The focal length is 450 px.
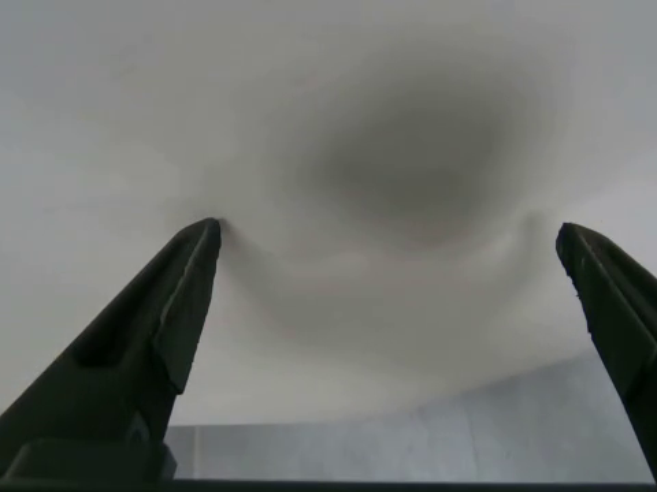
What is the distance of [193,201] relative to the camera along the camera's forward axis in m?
0.159

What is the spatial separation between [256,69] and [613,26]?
0.321 ft

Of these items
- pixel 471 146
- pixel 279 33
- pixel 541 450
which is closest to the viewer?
pixel 279 33

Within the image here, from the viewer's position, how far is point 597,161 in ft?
0.546

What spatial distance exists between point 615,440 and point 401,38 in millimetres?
626

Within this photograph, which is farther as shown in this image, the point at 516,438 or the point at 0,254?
the point at 516,438

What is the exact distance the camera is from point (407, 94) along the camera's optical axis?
5.18 inches

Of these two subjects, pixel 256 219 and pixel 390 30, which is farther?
pixel 256 219

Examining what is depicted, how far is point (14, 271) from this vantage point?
0.187 meters

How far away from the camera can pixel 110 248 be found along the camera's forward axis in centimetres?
17.7

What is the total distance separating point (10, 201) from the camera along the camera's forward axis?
0.151 metres

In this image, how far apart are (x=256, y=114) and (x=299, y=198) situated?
0.043m

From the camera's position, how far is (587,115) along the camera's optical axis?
14.4 cm

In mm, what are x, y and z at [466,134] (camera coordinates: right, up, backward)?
(46, 38, -147)

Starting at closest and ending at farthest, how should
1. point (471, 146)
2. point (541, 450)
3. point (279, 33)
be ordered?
1. point (279, 33)
2. point (471, 146)
3. point (541, 450)

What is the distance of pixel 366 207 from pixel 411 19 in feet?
0.259

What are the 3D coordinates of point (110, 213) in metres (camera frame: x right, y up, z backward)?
(-0.075, 0.011, -0.160)

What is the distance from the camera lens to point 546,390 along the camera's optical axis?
601 millimetres

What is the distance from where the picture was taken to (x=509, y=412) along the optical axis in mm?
620

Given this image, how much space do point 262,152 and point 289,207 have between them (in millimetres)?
31

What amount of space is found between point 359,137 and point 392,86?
2.1 centimetres

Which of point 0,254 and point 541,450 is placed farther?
point 541,450

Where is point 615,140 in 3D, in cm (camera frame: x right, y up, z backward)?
(10.5, 3.9, -15.6)
